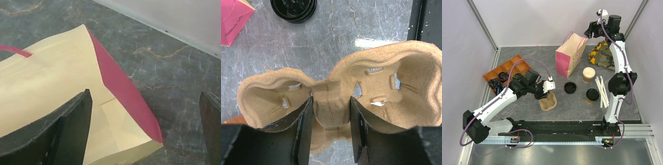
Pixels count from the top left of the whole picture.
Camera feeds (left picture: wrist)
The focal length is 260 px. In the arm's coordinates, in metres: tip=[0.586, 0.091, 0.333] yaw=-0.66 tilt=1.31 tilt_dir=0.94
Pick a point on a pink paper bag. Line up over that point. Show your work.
Pink paper bag: at (23, 96)
Spot straight below the gripper: (163, 156)
Gap right in the image ≈ -0.135 m
Gap up in the image ≈ 0.038 m
Image right, in the arm's axes = (cos(yaw), sin(yaw)) = (cos(-0.66), sin(-0.66)) = (0.790, -0.613)
Image up, in the arm's axes = (-sin(yaw), cos(yaw)) = (0.613, 0.790)
Move = gap right · image right + gap up · image up = -0.135 · (0.790, -0.613) + 0.038 · (0.613, 0.790) = (-0.083, 0.113) m
New position = tip + move = (0.586, 0.091) + (-0.083, 0.113) = (0.503, 0.204) m
Length of the move = √((-0.083)² + 0.113²) = 0.140 m
Lined up to begin with (within 0.02 m)? 0.140 ≥ 0.02, so no
